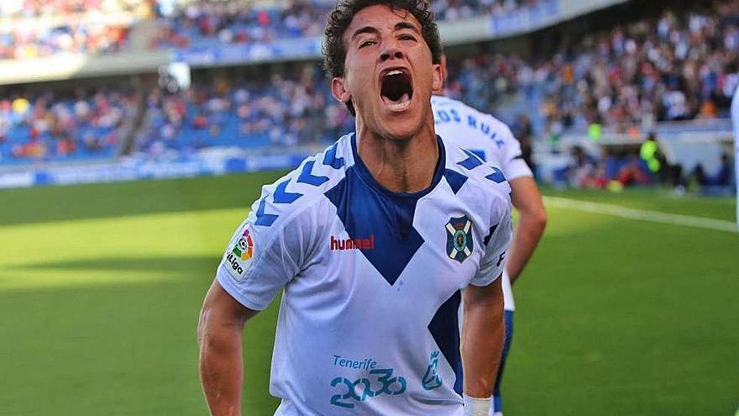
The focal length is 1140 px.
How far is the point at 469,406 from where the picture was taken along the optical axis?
356 centimetres

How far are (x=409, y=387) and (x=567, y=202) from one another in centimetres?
2071

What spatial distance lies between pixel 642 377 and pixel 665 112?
793 inches

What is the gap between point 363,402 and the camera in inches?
124

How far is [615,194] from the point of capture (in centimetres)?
2442

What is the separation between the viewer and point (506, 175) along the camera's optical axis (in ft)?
18.5

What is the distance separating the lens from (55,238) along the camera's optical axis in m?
21.0

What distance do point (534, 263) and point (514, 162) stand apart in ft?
30.2

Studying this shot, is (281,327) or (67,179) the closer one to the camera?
(281,327)

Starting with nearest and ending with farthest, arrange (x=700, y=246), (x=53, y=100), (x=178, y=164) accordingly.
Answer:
1. (x=700, y=246)
2. (x=178, y=164)
3. (x=53, y=100)

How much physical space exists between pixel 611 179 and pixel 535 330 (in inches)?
676

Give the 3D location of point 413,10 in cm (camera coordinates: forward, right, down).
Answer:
(318, 12, -55)

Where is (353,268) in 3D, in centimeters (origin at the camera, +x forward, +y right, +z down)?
(303, -4, 16)

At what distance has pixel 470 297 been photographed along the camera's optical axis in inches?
138

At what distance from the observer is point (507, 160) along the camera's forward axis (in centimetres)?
560

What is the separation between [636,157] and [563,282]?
47.1 ft

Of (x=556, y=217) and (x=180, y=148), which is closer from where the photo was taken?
(x=556, y=217)

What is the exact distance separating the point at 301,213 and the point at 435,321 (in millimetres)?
511

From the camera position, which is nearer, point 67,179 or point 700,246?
point 700,246

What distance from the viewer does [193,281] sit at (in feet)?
45.8

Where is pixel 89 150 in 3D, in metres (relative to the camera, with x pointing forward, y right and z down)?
(51.75, -12.75, -2.60)

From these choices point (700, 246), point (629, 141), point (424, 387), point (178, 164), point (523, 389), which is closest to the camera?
point (424, 387)

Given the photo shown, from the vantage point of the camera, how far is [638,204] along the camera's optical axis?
21250 mm
